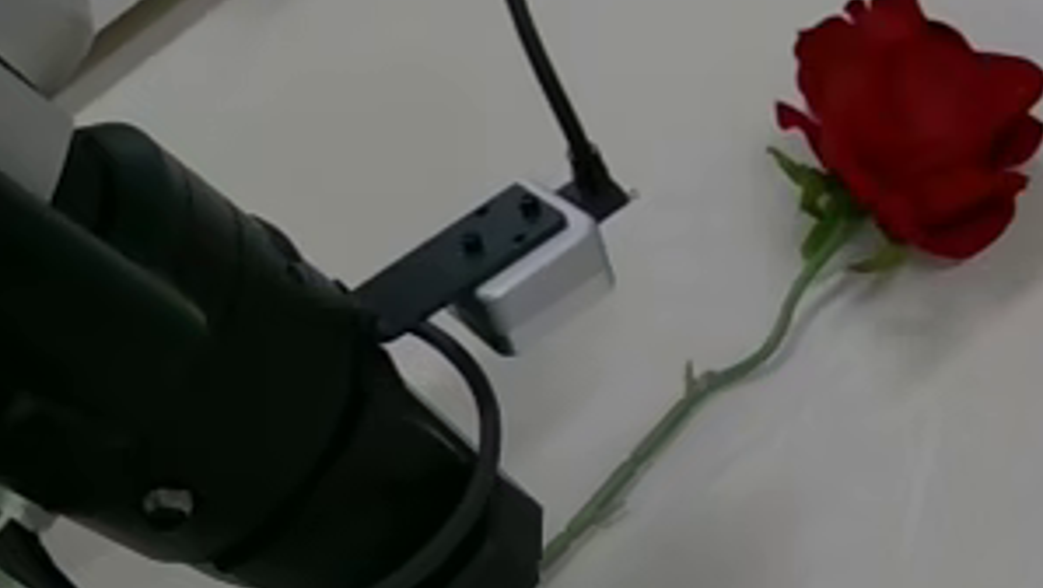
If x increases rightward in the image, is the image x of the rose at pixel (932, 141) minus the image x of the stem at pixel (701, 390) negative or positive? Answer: Positive.
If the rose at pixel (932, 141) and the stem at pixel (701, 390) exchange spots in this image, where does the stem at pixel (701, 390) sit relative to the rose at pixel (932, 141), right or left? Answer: Right.
